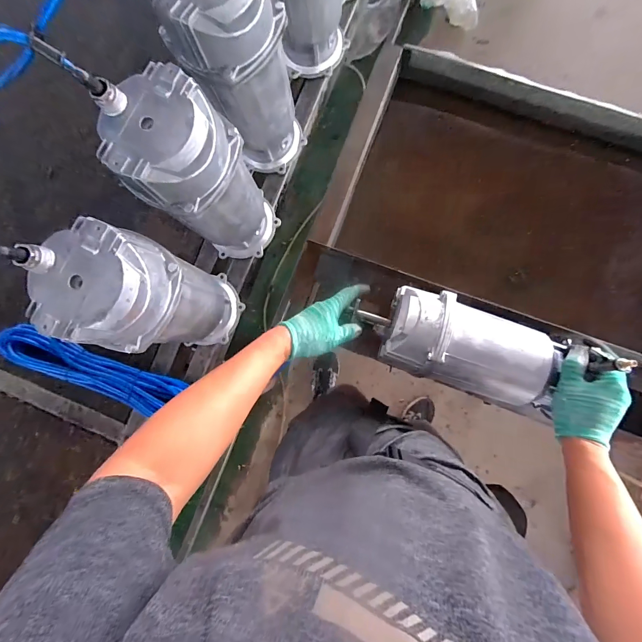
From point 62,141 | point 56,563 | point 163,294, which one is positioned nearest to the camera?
point 56,563

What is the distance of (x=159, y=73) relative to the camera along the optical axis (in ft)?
1.102

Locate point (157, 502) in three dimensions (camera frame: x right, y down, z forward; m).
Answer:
(-0.147, 0.162, 0.303)

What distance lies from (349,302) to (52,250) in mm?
369

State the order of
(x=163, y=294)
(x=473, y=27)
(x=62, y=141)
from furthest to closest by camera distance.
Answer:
(x=473, y=27) > (x=62, y=141) > (x=163, y=294)

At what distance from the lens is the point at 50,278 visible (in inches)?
13.04

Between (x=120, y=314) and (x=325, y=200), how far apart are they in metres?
0.426

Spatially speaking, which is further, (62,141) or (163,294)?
(62,141)

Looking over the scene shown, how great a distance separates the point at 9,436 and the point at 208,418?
0.577 meters

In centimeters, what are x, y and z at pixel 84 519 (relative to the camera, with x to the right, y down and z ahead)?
(-18.3, 15.4, 26.3)

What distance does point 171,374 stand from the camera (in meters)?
0.633

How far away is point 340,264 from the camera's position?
0.596 m

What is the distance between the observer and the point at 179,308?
0.405 metres

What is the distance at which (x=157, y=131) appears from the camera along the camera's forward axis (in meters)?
0.336

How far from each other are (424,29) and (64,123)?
5.052 feet

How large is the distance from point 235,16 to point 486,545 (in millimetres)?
565

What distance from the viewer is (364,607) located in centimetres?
19.4

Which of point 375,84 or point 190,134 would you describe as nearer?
point 190,134

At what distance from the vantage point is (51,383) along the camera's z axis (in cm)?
65.6

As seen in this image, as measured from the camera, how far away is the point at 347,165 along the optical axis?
0.625m

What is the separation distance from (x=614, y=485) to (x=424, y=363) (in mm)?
246

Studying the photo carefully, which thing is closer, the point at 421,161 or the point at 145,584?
the point at 145,584

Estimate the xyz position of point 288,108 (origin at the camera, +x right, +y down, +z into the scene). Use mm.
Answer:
(-51, -335, 524)
